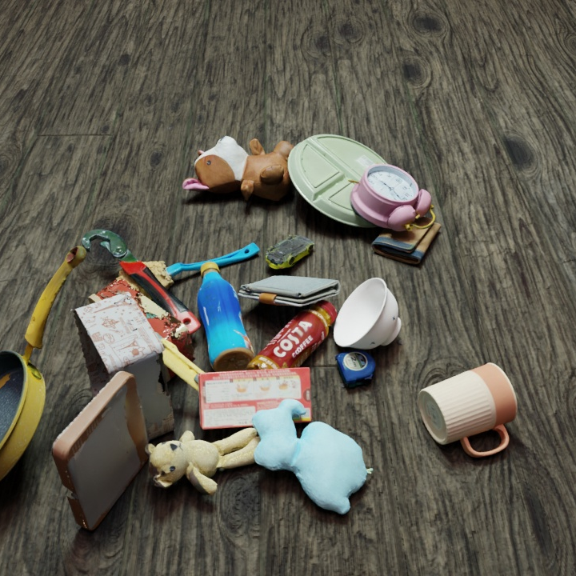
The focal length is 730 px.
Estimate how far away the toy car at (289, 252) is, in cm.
126.6
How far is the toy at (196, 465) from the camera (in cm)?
94.8
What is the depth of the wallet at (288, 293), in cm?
114.8
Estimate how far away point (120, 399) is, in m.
0.869
